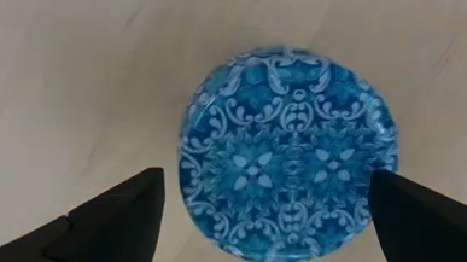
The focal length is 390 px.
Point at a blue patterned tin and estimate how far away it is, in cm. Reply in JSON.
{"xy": [287, 155], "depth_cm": 10.6}
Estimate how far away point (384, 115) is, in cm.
10.6
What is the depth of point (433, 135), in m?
0.151
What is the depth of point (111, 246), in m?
0.072
